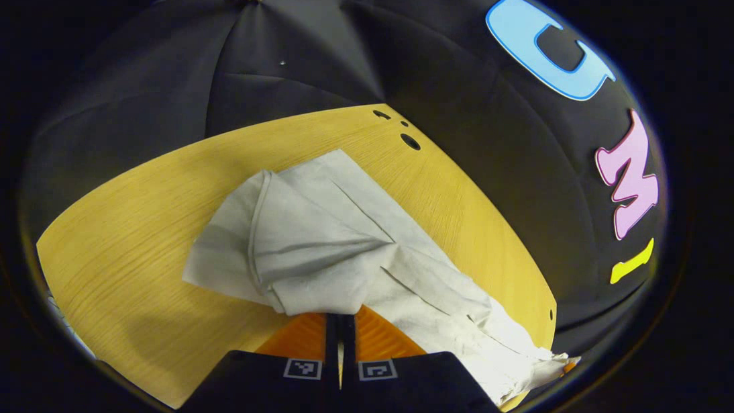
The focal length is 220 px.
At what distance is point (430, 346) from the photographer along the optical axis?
0.495ft

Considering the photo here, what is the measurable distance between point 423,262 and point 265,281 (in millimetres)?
140

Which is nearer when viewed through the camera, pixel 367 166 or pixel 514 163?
pixel 367 166

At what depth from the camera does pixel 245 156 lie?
0.589 feet

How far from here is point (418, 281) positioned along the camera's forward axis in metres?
0.183

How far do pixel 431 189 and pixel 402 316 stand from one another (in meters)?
0.258

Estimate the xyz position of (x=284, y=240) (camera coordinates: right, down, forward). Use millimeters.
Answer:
(-56, 26, 137)

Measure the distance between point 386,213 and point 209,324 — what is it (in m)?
0.200

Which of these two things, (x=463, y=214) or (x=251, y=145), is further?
(x=463, y=214)

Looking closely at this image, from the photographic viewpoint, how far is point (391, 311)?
15.5cm

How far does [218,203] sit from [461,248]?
318mm

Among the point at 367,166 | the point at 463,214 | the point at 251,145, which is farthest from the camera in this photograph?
the point at 463,214

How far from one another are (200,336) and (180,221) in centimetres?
9.3

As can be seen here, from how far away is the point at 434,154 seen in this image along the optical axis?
50.4cm

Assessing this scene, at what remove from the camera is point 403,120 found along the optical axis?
0.548m

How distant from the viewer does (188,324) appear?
0.076m

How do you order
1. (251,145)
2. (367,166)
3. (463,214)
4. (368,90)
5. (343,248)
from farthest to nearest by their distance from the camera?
(368,90) → (463,214) → (367,166) → (251,145) → (343,248)

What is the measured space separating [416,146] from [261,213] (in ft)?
1.354

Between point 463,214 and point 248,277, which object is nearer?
point 248,277

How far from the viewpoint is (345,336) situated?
0.089 meters

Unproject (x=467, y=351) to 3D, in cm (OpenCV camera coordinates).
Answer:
(11.9, 18.0, 16.7)

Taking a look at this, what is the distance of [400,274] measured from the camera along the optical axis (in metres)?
0.180

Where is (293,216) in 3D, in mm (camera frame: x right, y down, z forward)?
(-54, 8, 151)
